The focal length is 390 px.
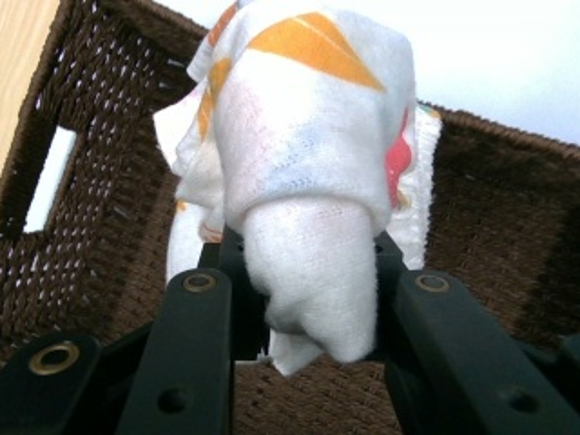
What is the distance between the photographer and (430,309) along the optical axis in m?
0.07

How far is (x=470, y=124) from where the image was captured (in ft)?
0.61

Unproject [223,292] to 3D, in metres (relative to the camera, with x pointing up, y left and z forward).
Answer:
(-0.014, 0.012, 0.072)

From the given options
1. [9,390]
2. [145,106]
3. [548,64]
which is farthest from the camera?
[145,106]

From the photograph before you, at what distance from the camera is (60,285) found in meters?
0.32

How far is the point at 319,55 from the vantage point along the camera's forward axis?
82 mm

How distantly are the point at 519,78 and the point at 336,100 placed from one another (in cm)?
27.1

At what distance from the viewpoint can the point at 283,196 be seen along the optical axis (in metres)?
0.08

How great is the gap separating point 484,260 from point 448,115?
0.15 meters

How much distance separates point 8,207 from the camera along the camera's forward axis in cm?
23.5

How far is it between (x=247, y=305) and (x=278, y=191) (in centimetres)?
2.6

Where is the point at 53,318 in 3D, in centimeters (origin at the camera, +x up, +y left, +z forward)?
(-8.6, 20.2, 32.1)

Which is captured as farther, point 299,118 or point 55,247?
point 55,247

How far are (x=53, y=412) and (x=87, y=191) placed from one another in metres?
0.29

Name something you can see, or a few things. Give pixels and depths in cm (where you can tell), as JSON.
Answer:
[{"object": "basket wall", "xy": [62, 236], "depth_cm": 29.4}, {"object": "cloth", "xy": [307, 171], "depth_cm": 7.5}, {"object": "cut-out handle", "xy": [51, 180]}]

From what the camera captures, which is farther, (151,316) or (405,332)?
(151,316)

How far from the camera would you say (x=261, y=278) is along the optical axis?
79 mm

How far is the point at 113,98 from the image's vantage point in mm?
288
